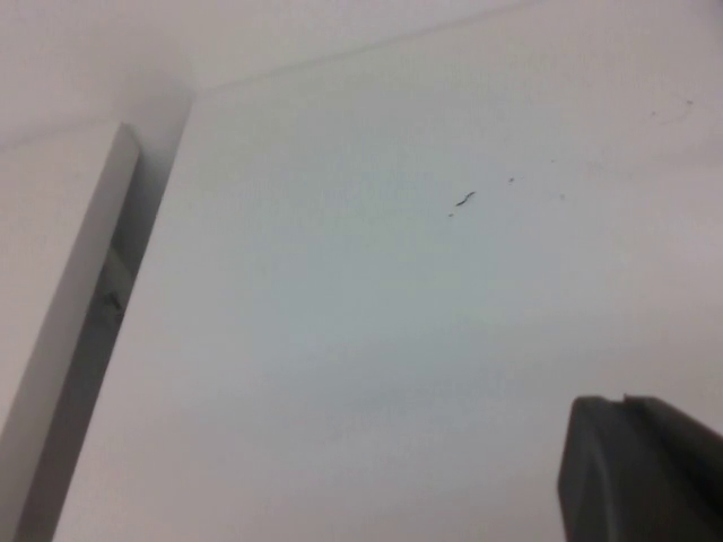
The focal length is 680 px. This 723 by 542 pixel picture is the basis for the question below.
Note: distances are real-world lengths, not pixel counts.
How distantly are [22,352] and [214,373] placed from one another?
104 mm

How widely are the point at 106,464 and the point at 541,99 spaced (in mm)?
311

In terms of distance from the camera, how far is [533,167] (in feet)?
1.215

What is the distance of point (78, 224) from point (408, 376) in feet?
0.819

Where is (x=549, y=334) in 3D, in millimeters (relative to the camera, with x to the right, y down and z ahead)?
(82, 23, 290)

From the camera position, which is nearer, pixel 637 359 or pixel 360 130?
pixel 637 359

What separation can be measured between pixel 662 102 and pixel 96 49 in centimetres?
37.7

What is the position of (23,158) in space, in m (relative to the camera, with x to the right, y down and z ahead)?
(-0.252, -0.092, 0.520)

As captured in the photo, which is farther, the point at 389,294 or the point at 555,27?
the point at 555,27

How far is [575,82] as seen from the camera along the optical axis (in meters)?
0.415

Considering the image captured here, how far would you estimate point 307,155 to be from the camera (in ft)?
1.449

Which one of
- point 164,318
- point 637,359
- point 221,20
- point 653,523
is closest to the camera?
point 653,523

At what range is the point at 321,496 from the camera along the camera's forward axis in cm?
26.3

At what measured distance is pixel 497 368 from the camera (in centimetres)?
28.6

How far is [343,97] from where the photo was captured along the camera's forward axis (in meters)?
0.478

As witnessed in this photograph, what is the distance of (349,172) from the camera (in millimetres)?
416

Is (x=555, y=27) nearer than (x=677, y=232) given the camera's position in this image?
No

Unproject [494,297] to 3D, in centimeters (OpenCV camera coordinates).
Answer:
(6.3, 0.8, 31.4)

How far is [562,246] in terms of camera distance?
32.3cm

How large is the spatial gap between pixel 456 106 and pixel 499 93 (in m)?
0.028

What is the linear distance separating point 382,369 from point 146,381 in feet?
0.386

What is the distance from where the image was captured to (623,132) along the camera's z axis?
1.220 feet

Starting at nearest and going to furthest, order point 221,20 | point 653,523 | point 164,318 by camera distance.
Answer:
point 653,523, point 164,318, point 221,20
